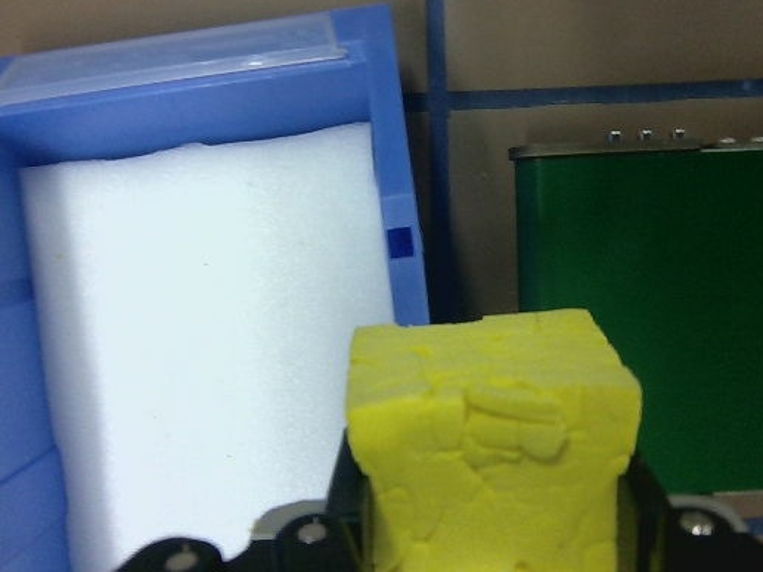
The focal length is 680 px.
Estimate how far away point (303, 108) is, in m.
0.317
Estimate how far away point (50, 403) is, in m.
0.322
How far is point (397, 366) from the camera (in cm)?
14.3
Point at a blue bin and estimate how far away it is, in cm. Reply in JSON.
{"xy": [315, 71], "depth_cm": 29.4}
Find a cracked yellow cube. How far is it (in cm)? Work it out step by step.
Location: (492, 428)
Opposite edges: (349, 440), (635, 440)
Size in pixels = 635 - 349 = 286 px
Physical size ≈ 5.6 cm
Depth = focal length · physical size / size in pixels = 680 · 5.6 / 286 = 13.3 cm
